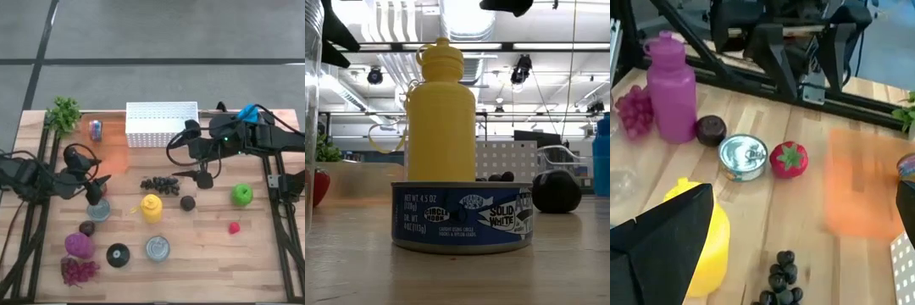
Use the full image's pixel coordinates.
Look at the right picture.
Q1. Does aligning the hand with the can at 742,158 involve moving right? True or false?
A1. false

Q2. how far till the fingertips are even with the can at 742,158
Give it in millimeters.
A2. around 340 mm

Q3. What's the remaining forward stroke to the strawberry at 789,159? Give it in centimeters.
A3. around 32.8 cm

